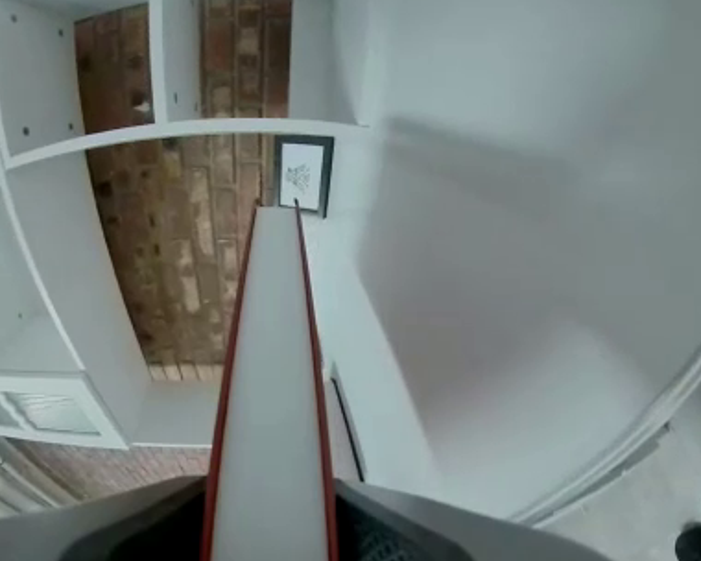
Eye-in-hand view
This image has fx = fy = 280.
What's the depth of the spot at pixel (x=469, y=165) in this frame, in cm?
Approx. 19.4 centimeters.
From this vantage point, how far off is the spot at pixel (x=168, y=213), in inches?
Approx. 23.2 inches.
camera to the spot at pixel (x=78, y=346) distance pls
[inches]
Approx. 14.5 inches.
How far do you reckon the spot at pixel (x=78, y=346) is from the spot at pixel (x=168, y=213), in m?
Approx. 0.372 meters.
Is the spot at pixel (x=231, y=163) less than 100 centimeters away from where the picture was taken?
Yes.
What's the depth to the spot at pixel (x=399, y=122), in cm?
Approx. 28.6 centimeters.
